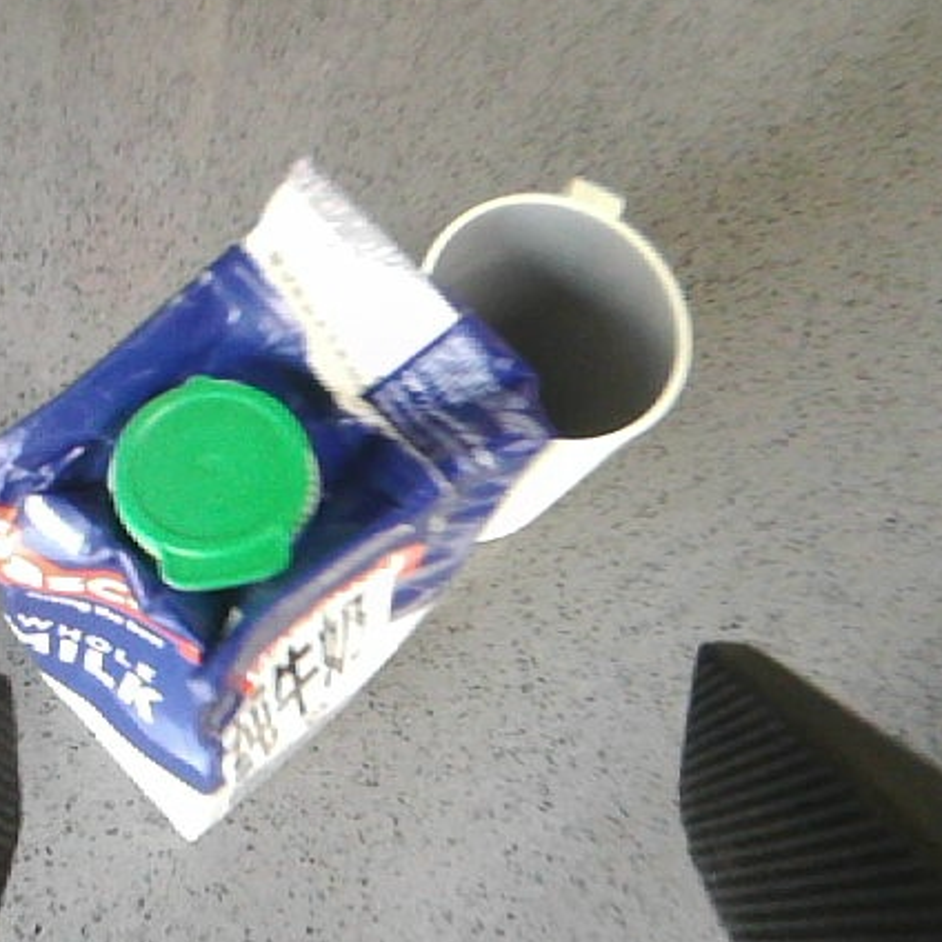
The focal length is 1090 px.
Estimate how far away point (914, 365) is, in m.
0.458
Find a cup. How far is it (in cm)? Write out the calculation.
Position in the image: (554, 274)
Opposite edges: (535, 194), (593, 468)
Span in pixels = √((593 - 535)² + (468 - 194)²) = 280 px
True span ≈ 8.7 cm
Depth = focal length × true span / span in pixels = 1090 × 8.7 / 280 = 33.9 cm
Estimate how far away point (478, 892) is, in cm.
35.2
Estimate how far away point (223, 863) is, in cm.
33.7
